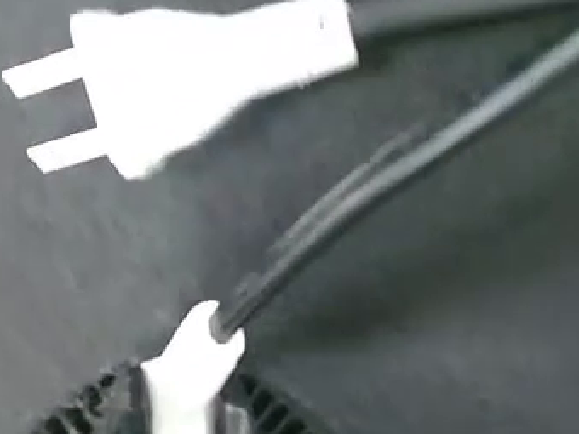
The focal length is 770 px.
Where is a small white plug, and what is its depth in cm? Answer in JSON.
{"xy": [167, 74], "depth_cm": 11.5}
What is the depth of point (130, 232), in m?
0.138
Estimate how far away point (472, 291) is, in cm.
12.6
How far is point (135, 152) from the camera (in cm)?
12.1
